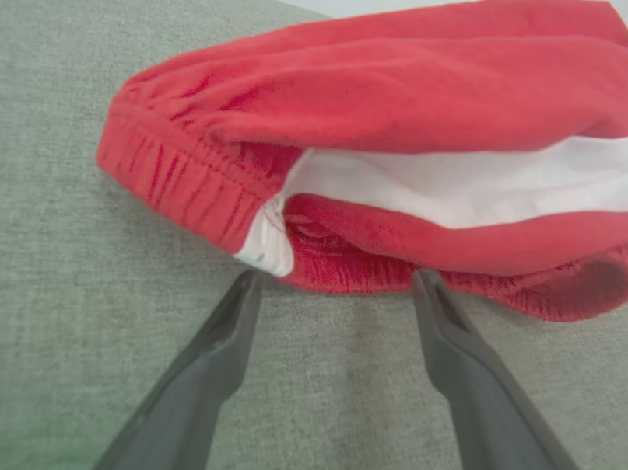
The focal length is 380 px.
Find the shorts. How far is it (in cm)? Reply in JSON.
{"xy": [394, 107], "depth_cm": 8.9}
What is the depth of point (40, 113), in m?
0.122
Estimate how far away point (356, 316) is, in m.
0.127
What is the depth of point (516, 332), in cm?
15.2
